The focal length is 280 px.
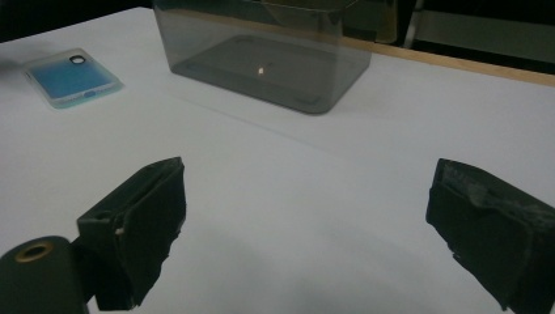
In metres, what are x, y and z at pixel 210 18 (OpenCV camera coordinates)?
(-0.065, -0.137, 0.280)

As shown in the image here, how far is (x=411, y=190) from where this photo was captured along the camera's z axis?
21.0cm

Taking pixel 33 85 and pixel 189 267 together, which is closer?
pixel 189 267

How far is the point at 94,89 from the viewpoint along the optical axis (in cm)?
33.1

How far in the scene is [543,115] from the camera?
11.14 inches

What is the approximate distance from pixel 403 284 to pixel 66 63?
47.5 centimetres

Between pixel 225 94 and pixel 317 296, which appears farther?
pixel 225 94

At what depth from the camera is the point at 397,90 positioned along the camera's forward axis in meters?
0.322

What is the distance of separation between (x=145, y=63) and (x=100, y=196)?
9.56 inches

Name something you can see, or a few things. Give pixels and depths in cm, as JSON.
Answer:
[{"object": "case", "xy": [71, 79], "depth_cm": 35.2}, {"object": "box", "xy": [262, 55], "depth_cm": 27.3}]

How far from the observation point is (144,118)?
28.5cm

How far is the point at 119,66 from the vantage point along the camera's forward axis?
1.255ft

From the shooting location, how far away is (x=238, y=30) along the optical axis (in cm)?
27.1

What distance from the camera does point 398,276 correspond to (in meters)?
0.162

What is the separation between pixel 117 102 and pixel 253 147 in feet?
0.567

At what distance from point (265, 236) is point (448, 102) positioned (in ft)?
0.826

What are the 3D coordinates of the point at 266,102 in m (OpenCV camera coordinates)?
(-0.011, -0.059, 0.304)

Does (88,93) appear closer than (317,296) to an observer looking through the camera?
No
